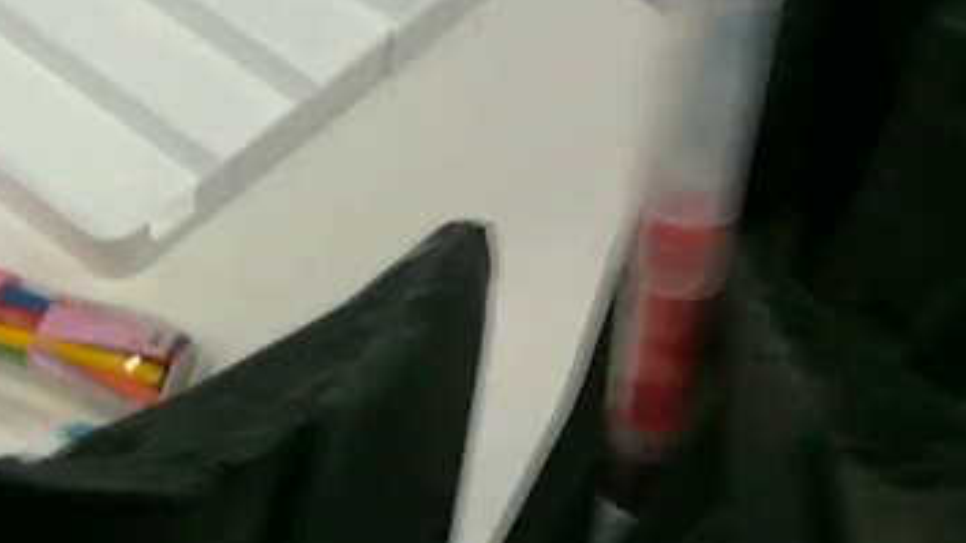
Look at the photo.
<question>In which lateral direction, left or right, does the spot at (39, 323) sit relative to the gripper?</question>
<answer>Confirmed: left.</answer>
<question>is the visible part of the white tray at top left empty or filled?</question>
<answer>empty</answer>
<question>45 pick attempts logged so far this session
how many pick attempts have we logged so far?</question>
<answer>We've logged 45 pick attempts so far.</answer>
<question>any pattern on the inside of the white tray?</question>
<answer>It has parallel diagonal bands running across it, like ridges or dividers.</answer>
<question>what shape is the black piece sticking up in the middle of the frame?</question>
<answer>tapered, narrowing to a blunt tip</answer>
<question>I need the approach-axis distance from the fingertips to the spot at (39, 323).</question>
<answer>About 16.1 centimetres.</answer>
